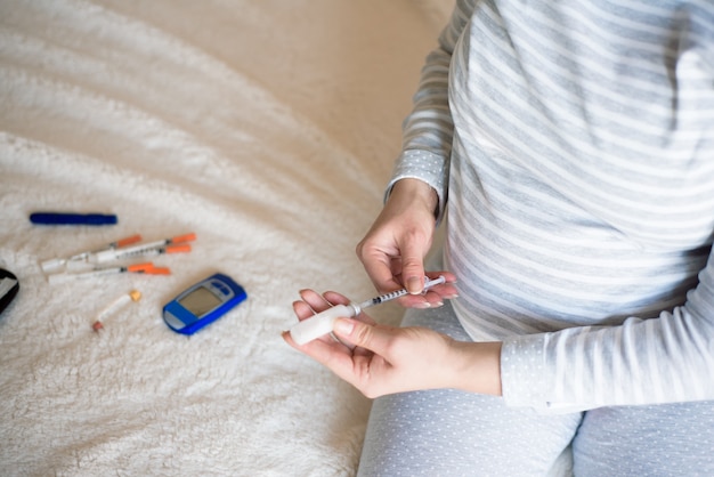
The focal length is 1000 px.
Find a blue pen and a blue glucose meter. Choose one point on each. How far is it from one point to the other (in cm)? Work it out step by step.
Blue pen: pixel (72, 218), depth ≈ 117.3 cm
Blue glucose meter: pixel (203, 304), depth ≈ 111.7 cm
Gap in the image plane ≈ 19.0 cm
Depth gap = 117.3 - 111.7 = 5.6 cm
Straight-line distance = sqrt(gap in the image plane^2 + depth gap^2) = sqrt(19.0^2 + 5.6^2) = 19.8 cm
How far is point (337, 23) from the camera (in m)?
1.501
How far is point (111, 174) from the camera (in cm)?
121.6
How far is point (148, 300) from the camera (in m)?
1.128
